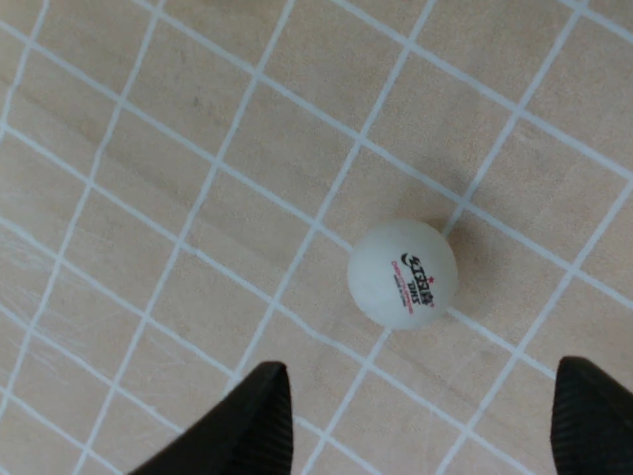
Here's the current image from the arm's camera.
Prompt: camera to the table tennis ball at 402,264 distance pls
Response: Maybe 0.200 meters.

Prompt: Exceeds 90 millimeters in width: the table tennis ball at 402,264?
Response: No

